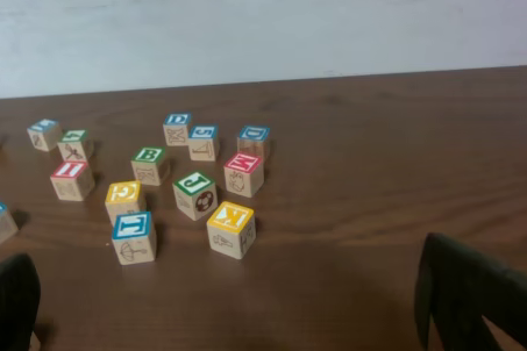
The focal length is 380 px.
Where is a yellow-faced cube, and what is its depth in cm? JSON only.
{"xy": [233, 234], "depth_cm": 29.7}
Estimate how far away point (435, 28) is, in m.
0.556
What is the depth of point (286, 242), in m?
0.321
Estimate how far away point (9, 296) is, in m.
0.078
